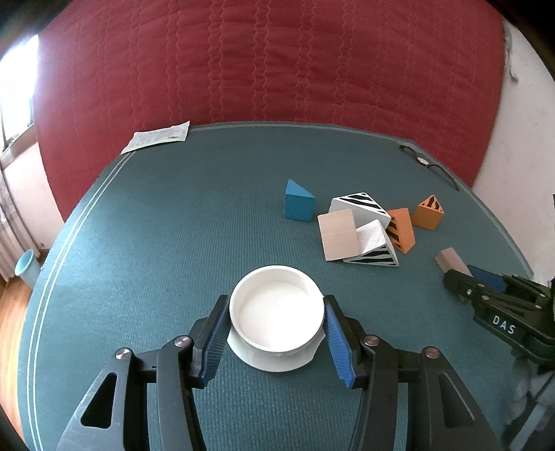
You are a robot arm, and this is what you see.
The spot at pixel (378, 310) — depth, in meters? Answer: 0.144
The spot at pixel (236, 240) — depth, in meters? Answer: 0.183
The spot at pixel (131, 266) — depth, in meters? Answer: 0.154
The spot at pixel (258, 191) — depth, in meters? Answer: 0.237
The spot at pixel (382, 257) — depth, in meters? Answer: 0.165
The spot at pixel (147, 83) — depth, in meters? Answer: 0.310
